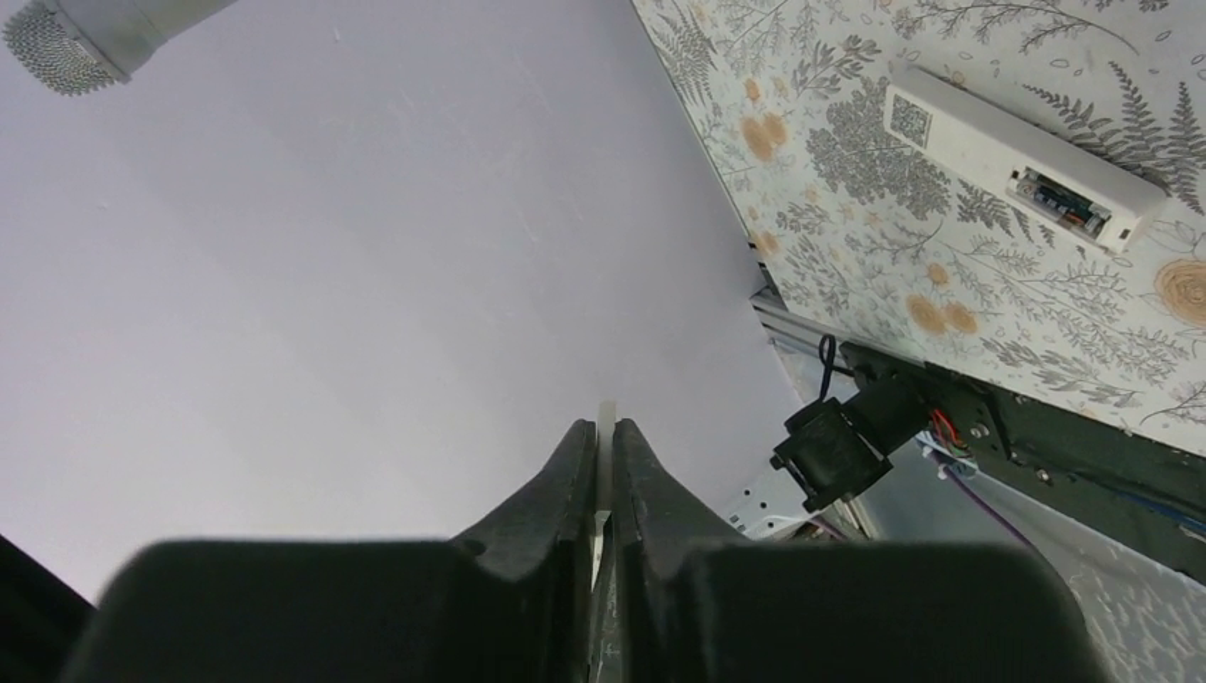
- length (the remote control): 0.147 m
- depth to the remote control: 0.308 m
